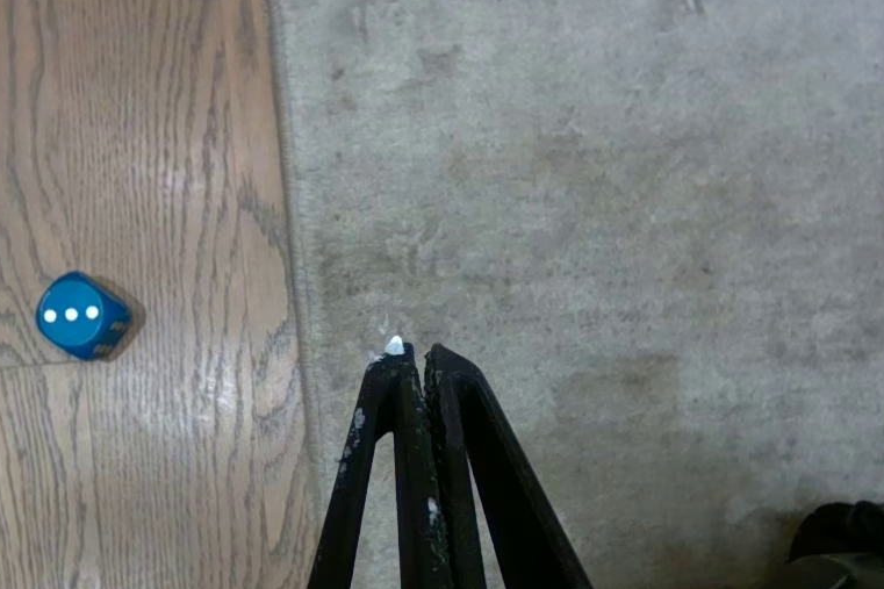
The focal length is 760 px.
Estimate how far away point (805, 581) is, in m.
0.369
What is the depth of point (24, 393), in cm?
57.2
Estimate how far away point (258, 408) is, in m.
0.568
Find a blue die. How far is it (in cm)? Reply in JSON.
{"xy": [84, 320], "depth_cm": 51.7}
